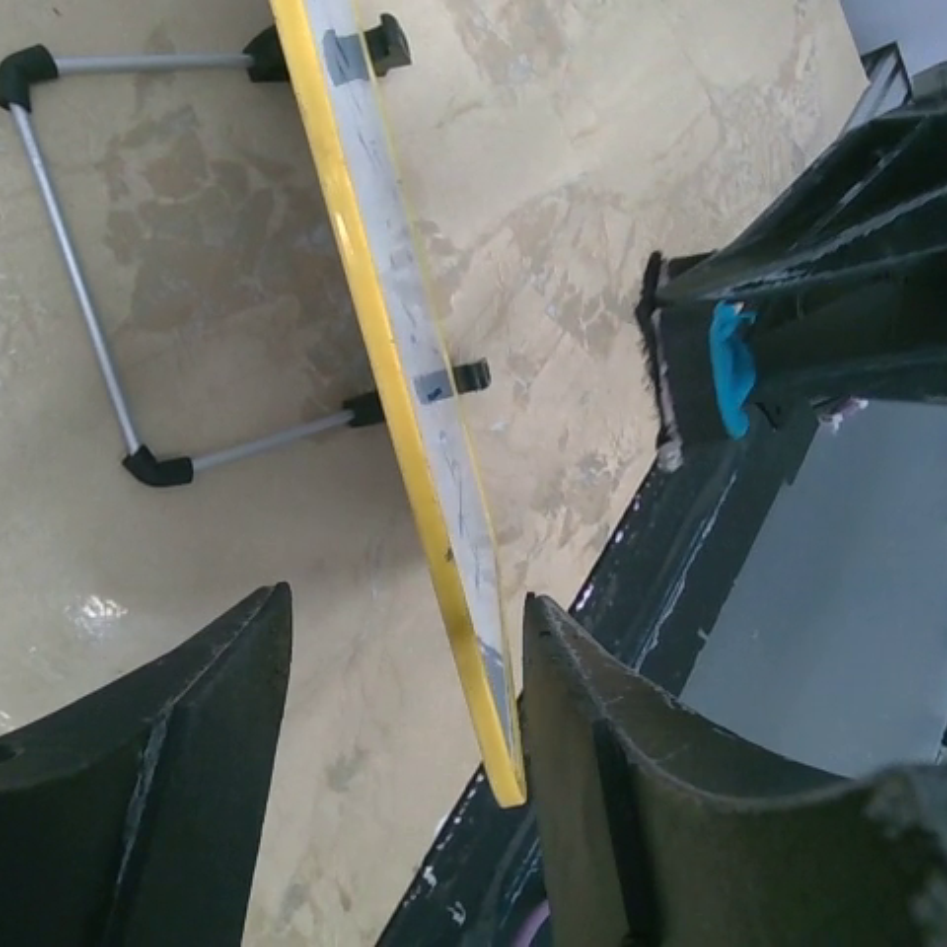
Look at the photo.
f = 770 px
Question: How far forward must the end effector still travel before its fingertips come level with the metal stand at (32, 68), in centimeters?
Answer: Close to 20.2 cm.

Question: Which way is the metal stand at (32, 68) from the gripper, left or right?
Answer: That's left.

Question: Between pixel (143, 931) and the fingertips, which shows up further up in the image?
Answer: In the image, the fingertips appear further up.

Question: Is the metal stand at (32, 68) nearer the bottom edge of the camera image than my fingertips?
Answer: No.

